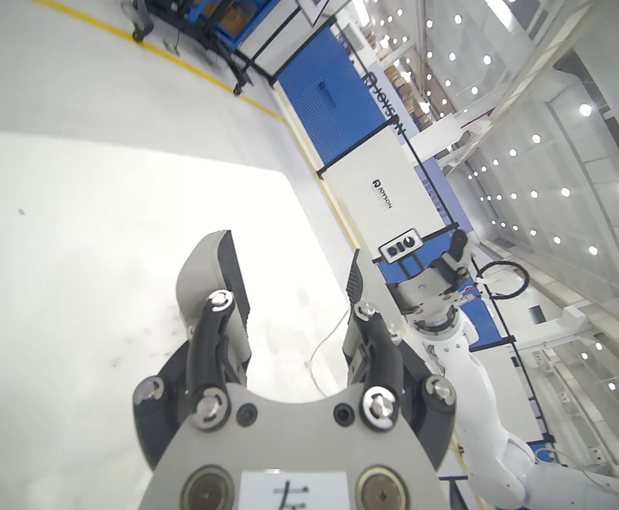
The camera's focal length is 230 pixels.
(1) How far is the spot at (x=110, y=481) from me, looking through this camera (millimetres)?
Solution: 175
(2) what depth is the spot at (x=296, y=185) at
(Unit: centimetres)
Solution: 255.2
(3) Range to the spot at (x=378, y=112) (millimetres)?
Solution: 2664
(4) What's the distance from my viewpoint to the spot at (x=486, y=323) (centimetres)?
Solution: 271.1
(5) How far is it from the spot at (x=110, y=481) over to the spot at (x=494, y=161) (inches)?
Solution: 293.0
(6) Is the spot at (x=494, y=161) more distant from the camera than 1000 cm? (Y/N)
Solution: N
